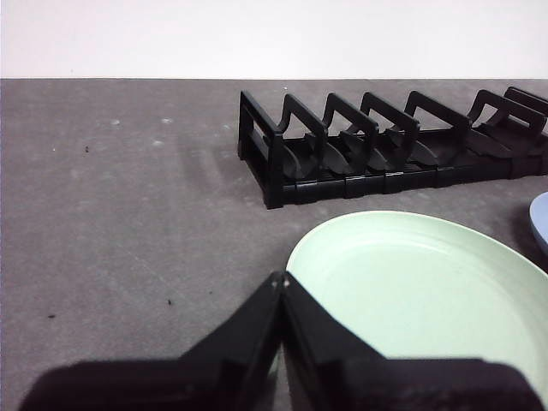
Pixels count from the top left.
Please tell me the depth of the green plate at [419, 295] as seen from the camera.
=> Around 11.6 inches.
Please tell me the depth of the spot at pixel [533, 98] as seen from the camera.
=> Around 19.9 inches.
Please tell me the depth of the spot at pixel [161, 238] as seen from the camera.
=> Around 12.7 inches.
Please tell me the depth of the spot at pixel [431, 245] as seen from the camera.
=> Around 13.2 inches.
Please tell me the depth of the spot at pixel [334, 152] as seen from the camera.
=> Around 16.7 inches.
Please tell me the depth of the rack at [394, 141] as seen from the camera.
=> Around 17.6 inches.
